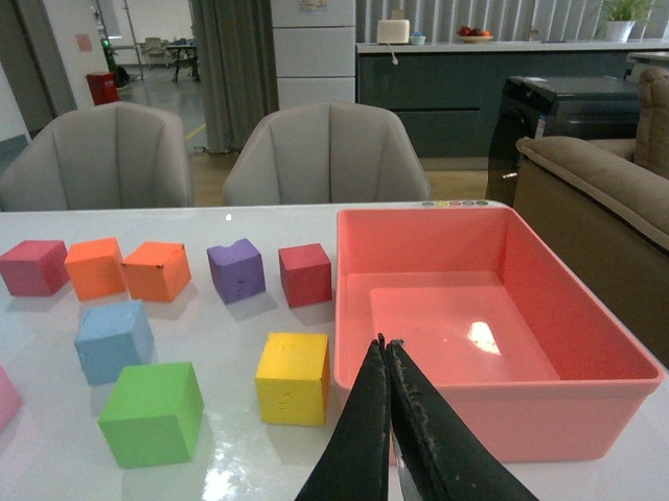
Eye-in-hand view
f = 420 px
please estimate depth for the steel-blue cube near <113, 339> -> 16.7 inches
Tell me the distance between the camera and the coral-pink plastic bin near <585, 344>. -> 15.7 inches
Let me know the depth of the spot at pixel <294, 163>. -> 41.6 inches
Now find how far the spot at pixel <378, 228> is from the spot at pixel <294, 163>. -> 20.6 inches
